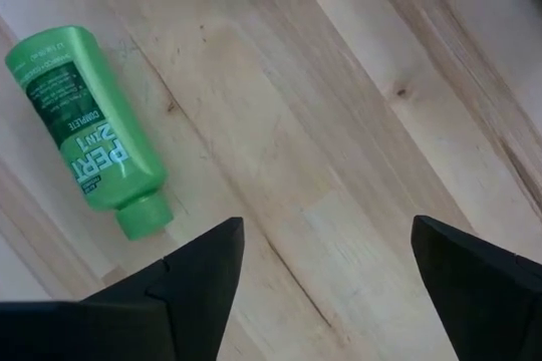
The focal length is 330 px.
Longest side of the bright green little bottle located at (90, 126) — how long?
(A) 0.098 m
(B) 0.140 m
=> A
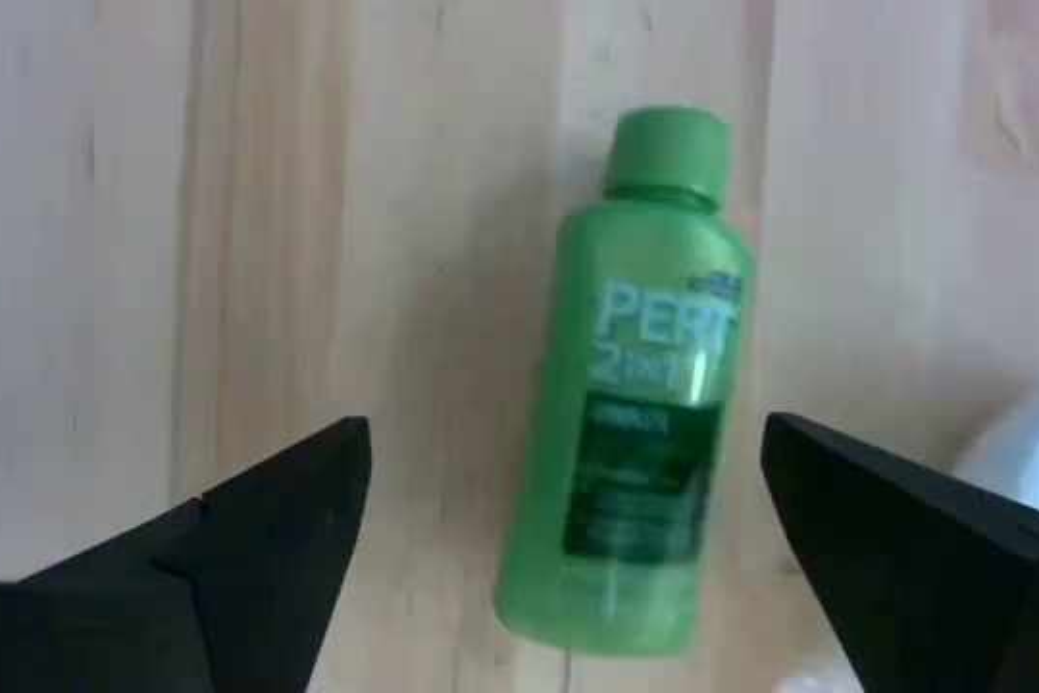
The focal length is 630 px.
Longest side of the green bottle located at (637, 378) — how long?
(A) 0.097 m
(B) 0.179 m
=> A
